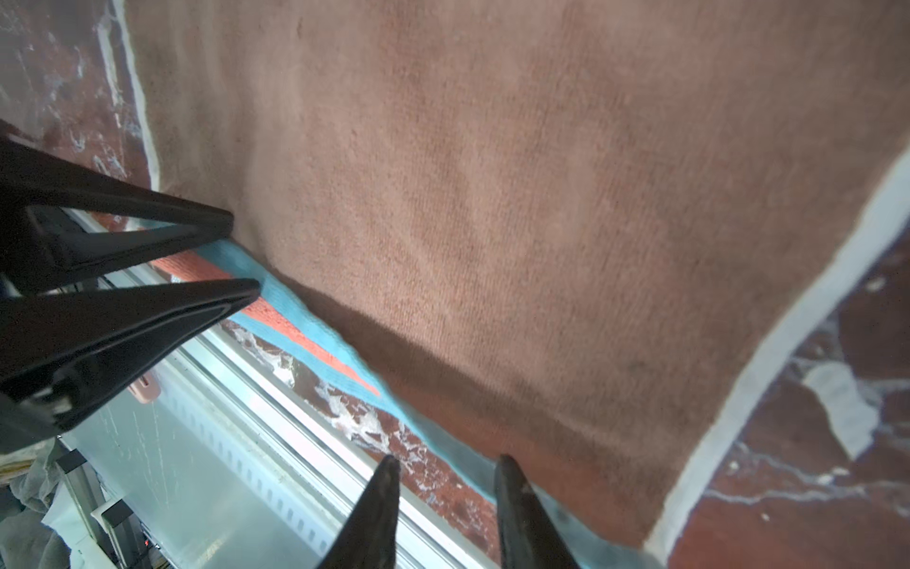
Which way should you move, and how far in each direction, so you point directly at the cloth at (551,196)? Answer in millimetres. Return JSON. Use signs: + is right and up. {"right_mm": 32, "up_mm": 68}
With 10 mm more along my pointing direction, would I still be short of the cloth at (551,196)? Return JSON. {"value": true}
